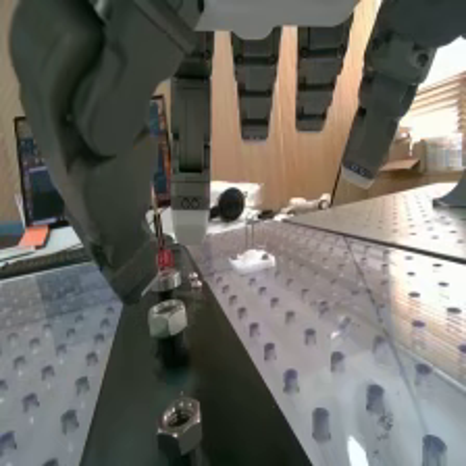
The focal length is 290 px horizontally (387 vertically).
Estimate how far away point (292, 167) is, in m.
3.057
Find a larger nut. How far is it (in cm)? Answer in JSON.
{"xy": [179, 431], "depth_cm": 8.0}
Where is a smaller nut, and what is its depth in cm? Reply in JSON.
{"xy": [169, 317], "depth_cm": 14.3}
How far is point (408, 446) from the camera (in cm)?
9.1
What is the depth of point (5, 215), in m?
2.416
